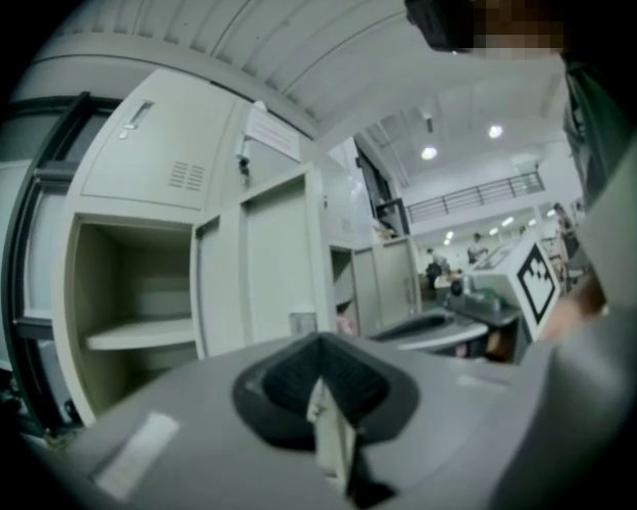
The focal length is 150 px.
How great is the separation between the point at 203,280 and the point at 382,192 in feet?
18.96

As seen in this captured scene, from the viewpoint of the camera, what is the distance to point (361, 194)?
43.74 inches

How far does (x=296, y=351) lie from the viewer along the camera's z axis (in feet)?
0.26

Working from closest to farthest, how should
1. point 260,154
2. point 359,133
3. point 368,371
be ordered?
point 368,371
point 260,154
point 359,133

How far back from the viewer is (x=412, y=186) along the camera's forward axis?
600.8 cm

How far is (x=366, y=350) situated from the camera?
0.08m

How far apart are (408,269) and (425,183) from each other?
7.44 metres

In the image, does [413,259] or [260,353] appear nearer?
[260,353]

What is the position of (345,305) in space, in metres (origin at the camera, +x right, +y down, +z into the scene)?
(0.133, 0.247, 0.729)

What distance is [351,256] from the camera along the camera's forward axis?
0.69 metres

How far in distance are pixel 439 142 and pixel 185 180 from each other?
718.7 cm

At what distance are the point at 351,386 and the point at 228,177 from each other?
41.0 centimetres

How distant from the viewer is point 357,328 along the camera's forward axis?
0.59 metres

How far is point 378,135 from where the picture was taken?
3743 millimetres

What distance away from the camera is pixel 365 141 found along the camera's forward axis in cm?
366.7

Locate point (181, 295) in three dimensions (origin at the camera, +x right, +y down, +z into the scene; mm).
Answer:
(-509, 150, 452)

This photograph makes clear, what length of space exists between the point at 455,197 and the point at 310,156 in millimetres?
7376

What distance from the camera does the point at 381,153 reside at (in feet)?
14.44

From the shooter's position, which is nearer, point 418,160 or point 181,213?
point 181,213

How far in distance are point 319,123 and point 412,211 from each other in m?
6.30

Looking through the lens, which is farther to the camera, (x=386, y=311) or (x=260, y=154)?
(x=386, y=311)

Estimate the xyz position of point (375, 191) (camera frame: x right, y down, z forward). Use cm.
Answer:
(178.1, -200.7, 450.3)

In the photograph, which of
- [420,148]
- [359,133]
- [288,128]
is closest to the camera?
[288,128]
